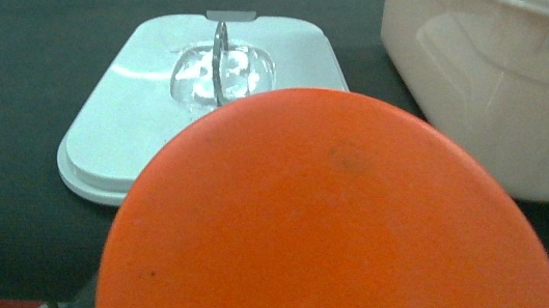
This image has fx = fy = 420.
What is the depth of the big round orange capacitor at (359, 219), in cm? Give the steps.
True span ≈ 6.7 cm
Edge pixels: (115, 219), (526, 219)
Span in the image = 526 − 115 = 411 px
Depth = focal length × true span / span in the image = 420 × 6.7 / 411 = 6.8 cm
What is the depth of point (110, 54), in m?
0.497
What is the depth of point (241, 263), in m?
0.062
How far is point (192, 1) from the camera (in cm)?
68.1
